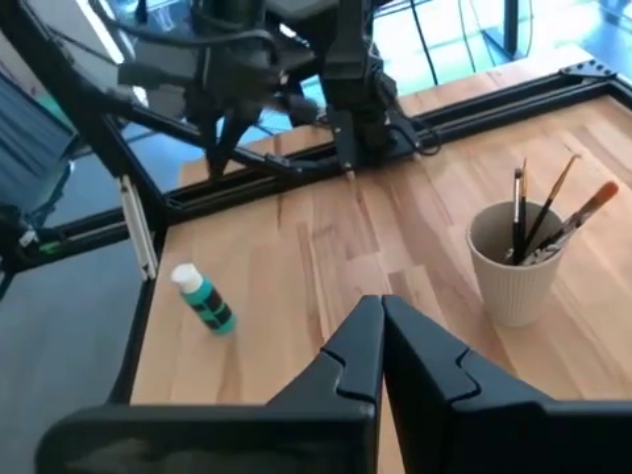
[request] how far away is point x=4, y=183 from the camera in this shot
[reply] Around 253.5 centimeters
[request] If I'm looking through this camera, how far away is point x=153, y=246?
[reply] Around 68.4 centimeters
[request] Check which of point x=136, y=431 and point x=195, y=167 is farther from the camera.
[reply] Point x=195, y=167
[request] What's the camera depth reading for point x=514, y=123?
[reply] Around 64.1 centimeters
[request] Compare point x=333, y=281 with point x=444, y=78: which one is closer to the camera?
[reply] Point x=333, y=281
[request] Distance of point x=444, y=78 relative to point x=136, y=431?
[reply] Around 276.0 centimeters
